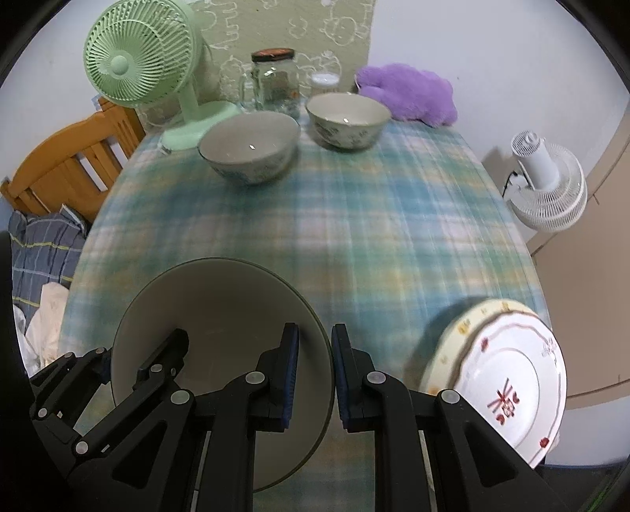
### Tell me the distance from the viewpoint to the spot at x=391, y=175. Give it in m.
Approximately 0.321 meters.

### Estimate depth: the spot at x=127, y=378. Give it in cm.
The spot at x=127, y=378 sits about 9.9 centimeters away.

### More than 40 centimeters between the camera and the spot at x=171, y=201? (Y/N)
N

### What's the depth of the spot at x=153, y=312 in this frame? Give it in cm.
12.2 centimeters from the camera.

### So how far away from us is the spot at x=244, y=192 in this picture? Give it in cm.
Maybe 30.0 centimeters.

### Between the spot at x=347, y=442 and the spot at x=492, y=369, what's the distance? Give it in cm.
It's about 15.4 centimeters.

